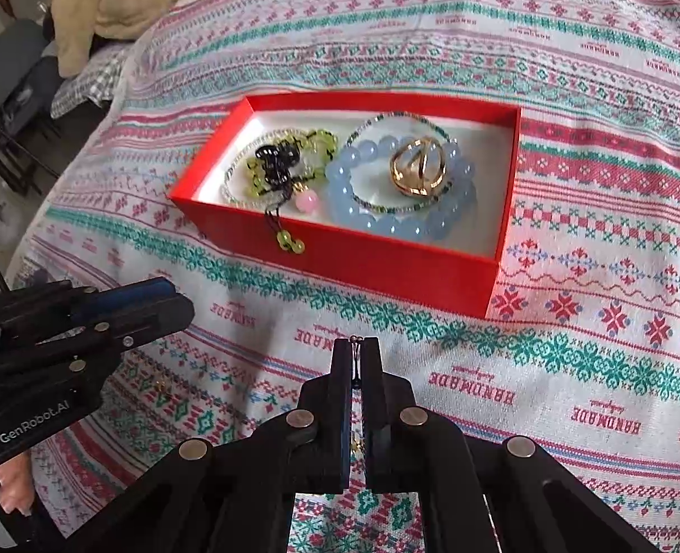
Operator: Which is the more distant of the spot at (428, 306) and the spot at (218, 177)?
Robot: the spot at (218, 177)
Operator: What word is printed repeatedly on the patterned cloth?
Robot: The word "HANDMADE" is printed on it in red, and it appears upside down.
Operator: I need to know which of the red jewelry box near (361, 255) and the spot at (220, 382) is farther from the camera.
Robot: the spot at (220, 382)
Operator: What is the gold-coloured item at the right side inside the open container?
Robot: It is a gold-coloured piece of jewelry that looks like a ring or bangle with open loops.
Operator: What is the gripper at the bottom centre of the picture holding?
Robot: It seems to be holding a small, thin, shiny metallic item between its closed tips, possibly a piece of jewelry.
